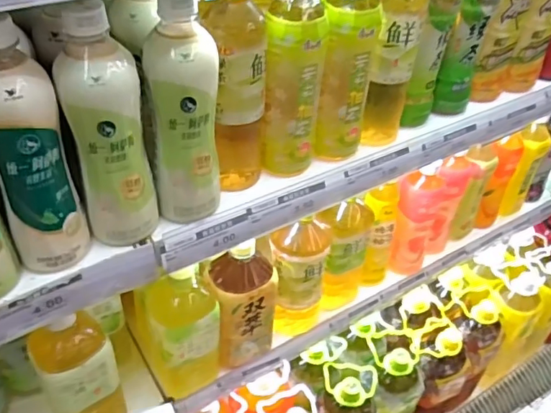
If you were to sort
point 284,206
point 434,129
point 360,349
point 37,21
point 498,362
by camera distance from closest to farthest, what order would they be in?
point 37,21
point 284,206
point 434,129
point 360,349
point 498,362

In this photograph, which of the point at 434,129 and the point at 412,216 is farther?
the point at 412,216

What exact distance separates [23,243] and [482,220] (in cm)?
80.2

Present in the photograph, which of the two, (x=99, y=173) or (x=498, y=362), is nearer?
(x=99, y=173)

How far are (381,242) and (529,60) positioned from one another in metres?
0.326

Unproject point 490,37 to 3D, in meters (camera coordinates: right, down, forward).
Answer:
(0.274, -0.216, 0.680)

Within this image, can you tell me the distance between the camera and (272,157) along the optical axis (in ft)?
1.880

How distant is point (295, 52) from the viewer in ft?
1.596

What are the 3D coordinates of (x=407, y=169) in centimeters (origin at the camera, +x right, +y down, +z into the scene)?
(16.2, -4.5, 65.6)

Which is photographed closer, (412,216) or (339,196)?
(339,196)

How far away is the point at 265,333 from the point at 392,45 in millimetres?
402

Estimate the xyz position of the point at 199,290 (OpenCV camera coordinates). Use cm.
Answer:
(-8.9, 9.8, 62.3)

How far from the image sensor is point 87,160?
1.429 feet

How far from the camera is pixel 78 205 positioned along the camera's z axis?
45.8 centimetres

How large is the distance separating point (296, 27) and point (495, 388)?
3.308ft

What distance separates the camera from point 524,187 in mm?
995

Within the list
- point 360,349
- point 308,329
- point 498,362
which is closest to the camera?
point 308,329

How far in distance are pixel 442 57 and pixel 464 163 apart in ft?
0.808

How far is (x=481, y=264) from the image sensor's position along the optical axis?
1087 mm

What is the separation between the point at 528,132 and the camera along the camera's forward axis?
915mm

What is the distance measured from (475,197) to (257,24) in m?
0.595

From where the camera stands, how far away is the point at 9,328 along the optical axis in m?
0.456

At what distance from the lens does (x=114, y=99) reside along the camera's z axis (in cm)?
39.8
